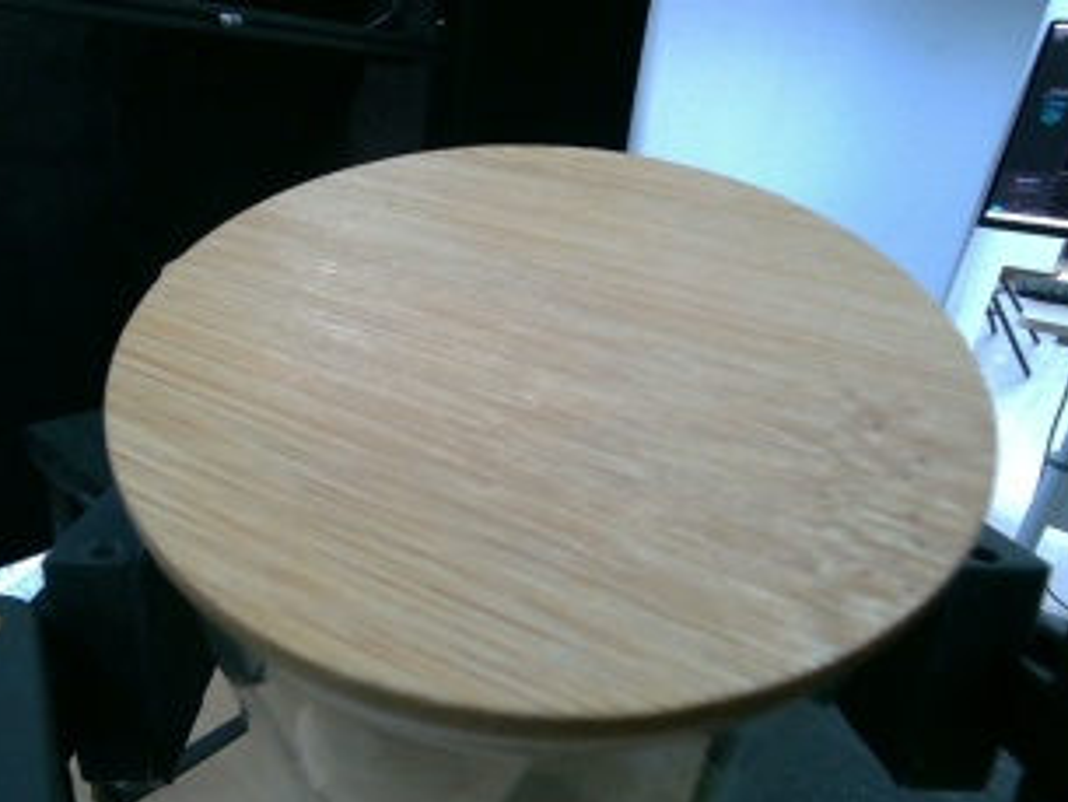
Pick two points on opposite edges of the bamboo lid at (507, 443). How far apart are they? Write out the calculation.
Actual size ≈ 7.5 cm
Endpoints: (110, 443), (992, 443)
Size in pixels = 992 - 110 = 882 px
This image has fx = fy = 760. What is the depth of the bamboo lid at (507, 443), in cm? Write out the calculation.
Distance from the camera = focal length × actual size / size in pixels = 760 × 7.5 / 882 = 6.5 cm
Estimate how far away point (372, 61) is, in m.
1.42
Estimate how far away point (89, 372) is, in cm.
125.4
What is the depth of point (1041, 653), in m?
0.07
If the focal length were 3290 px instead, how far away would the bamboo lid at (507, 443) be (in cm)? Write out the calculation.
Distance from the camera = focal length × actual size / size in pixels = 3290 × 7.5 / 882 = 28.0 cm
